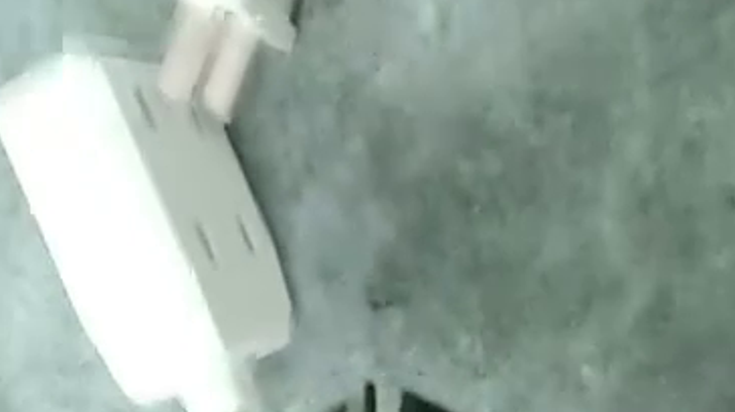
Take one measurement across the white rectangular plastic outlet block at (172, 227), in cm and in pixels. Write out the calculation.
Real size: about 3.4 cm
Endpoints: (62, 276), (251, 194)
Apparent size = sqrt((251 - 62)^2 + (276 - 194)^2) = 206 px
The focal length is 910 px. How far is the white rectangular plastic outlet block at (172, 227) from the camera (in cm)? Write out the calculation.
Depth = focal length * real size / apparent size = 910 * 3.4 / 206 = 15.0 cm
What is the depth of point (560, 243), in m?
0.143
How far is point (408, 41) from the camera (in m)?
0.150
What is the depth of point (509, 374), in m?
0.147
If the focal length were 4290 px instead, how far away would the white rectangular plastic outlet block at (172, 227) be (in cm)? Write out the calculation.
Depth = focal length * real size / apparent size = 4290 * 3.4 / 206 = 70.8 cm
